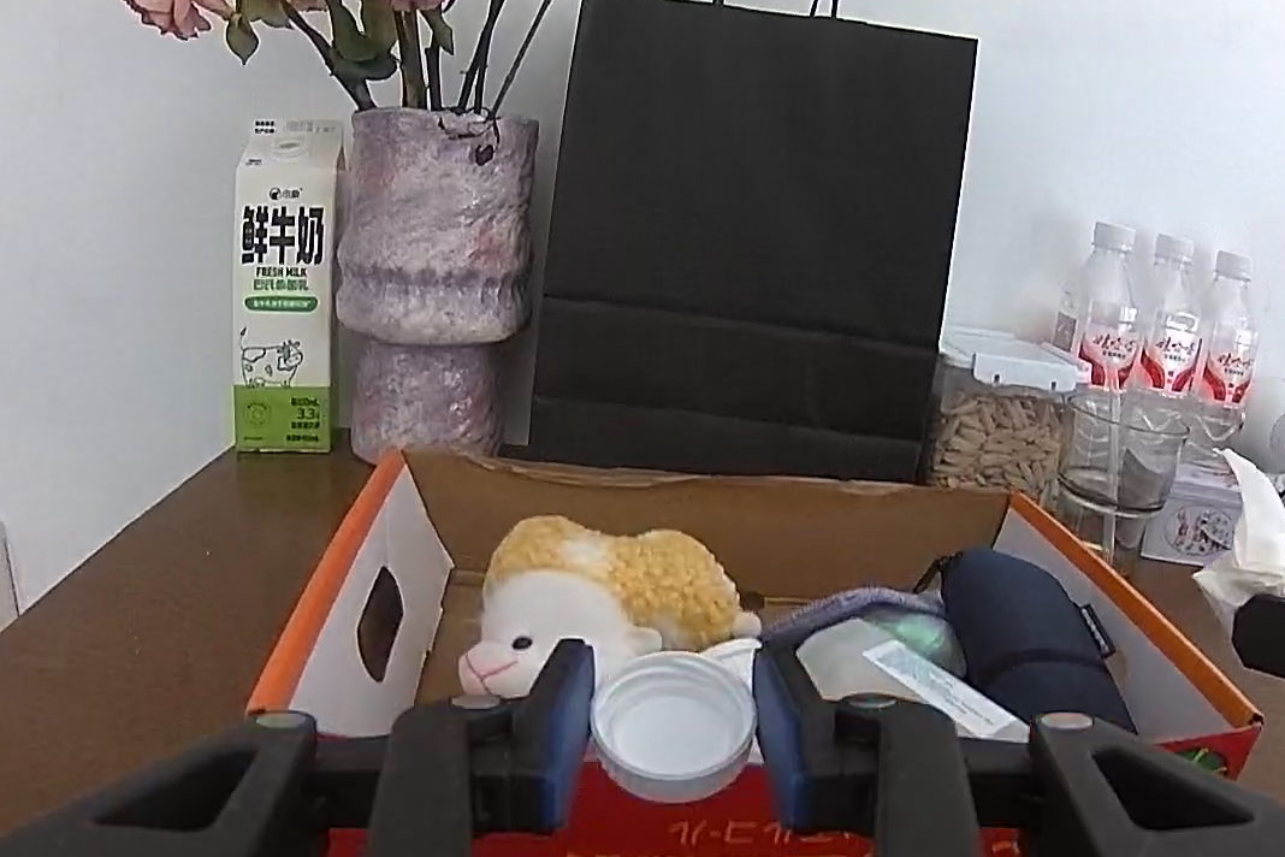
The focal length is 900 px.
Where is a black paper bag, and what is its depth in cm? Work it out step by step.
Position in the image: (757, 238)
Opposite edges: (548, 222), (950, 270)
Size in the image = √((950 − 548)² + (270 − 222)²) = 405 px
Real size ≈ 25.0 cm
Distance = focal length × real size ÷ size in the image = 900 × 25.0 ÷ 405 = 55.6 cm
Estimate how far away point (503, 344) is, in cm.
59.7
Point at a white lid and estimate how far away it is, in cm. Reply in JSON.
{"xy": [675, 726], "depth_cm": 13.6}
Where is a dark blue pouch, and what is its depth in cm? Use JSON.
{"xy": [1028, 642], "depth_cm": 31.6}
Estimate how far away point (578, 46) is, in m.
0.513
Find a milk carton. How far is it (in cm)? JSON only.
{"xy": [288, 299], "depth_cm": 56.2}
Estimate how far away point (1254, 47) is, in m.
0.587
